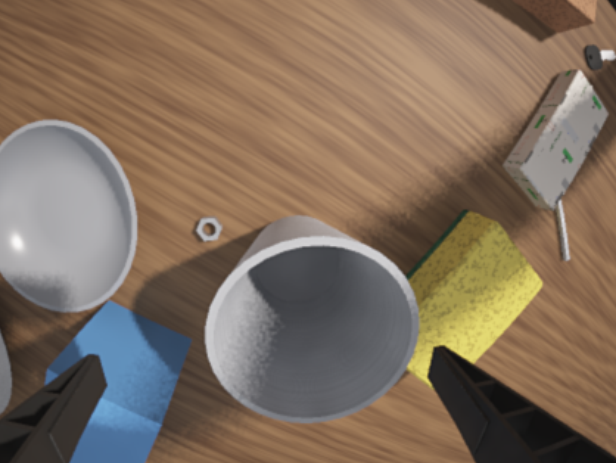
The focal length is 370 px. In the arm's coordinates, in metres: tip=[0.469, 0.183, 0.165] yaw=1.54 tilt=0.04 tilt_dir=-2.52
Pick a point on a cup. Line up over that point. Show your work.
Cup: at (311, 323)
Spot straight below the gripper: (268, 263)
Offset right in the image: about 0.024 m
Offset up in the image: about -0.027 m
Image right, in the arm's axes = (cos(yaw), sin(yaw)) = (cos(1.54), sin(1.54)) = (0.031, 1.000)
Image up, in the arm's axes = (-sin(yaw), cos(yaw)) = (-1.000, 0.031)
Move = offset right * image right + offset up * image up = 0.024 * (0.031, 1.000) + (-0.027) * (-1.000, 0.031) = (0.028, 0.023) m
Target = tip + move = (0.469, 0.183) + (0.028, 0.023) = (0.497, 0.206) m
Distance to move = sqrt(0.028^2 + 0.023^2) = 0.036 m
Already lined up (within 0.02 m)? 0.036 >= 0.02, so no
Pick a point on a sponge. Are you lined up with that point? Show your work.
Sponge: at (467, 289)
Spot straight below the gripper: (268, 263)
Offset right in the image: about 0.111 m
Offset up in the image: about -0.008 m
Image right, in the arm's axes = (cos(yaw), sin(yaw)) = (cos(1.54), sin(1.54)) = (0.031, 1.000)
Image up, in the arm's axes = (-sin(yaw), cos(yaw)) = (-1.000, 0.031)
Move = offset right * image right + offset up * image up = 0.111 * (0.031, 1.000) + (-0.008) * (-1.000, 0.031) = (0.011, 0.111) m
Target = tip + move = (0.469, 0.183) + (0.011, 0.111) = (0.480, 0.294) m
Distance to move = sqrt(0.011^2 + 0.111^2) = 0.112 m
Lined up (within 0.02 m)? 0.112 >= 0.02, so no
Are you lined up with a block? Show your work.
Block: at (123, 409)
Spot straight below the gripper: (268, 263)
Offset right in the image: about -0.070 m
Offset up in the image: about -0.046 m
Image right, in the arm's axes = (cos(yaw), sin(yaw)) = (cos(1.54), sin(1.54)) = (0.031, 1.000)
Image up, in the arm's axes = (-sin(yaw), cos(yaw)) = (-1.000, 0.031)
Move = offset right * image right + offset up * image up = -0.070 * (0.031, 1.000) + (-0.046) * (-1.000, 0.031) = (0.044, -0.071) m
Target = tip + move = (0.469, 0.183) + (0.044, -0.071) = (0.513, 0.112) m
Distance to move = sqrt(0.044^2 + (-0.071)^2) = 0.084 m
Lined up (within 0.02 m)? 0.084 >= 0.02, so no
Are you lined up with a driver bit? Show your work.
Driver bit: at (562, 230)
Spot straight below the gripper: (268, 263)
Offset right in the image: about 0.215 m
Offset up in the image: about 0.019 m
Image right, in the arm's axes = (cos(yaw), sin(yaw)) = (cos(1.54), sin(1.54)) = (0.031, 1.000)
Image up, in the arm's axes = (-sin(yaw), cos(yaw)) = (-1.000, 0.031)
Move = offset right * image right + offset up * image up = 0.215 * (0.031, 1.000) + 0.019 * (-1.000, 0.031) = (-0.012, 0.216) m
Target = tip + move = (0.469, 0.183) + (-0.012, 0.216) = (0.457, 0.399) m
Distance to move = sqrt((-0.012)^2 + 0.216^2) = 0.216 m
Lined up (within 0.02 m)? 0.216 >= 0.02, so no
